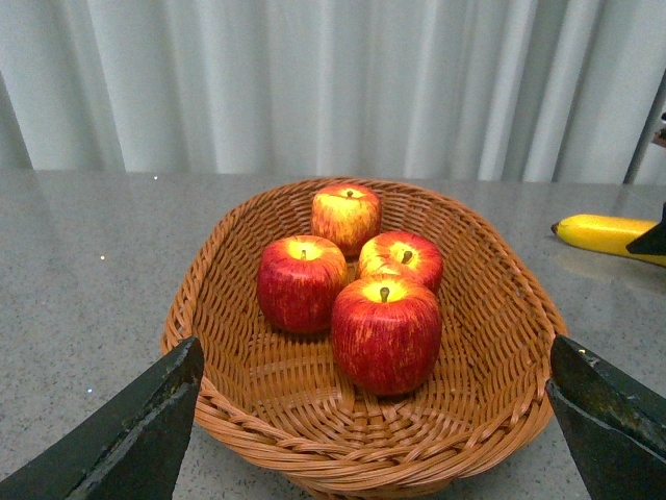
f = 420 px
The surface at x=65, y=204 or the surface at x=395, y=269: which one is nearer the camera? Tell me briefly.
The surface at x=395, y=269 is nearer.
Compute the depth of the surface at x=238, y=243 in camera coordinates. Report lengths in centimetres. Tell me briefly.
That's 36.3 centimeters.
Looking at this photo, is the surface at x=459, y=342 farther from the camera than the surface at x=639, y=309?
No.
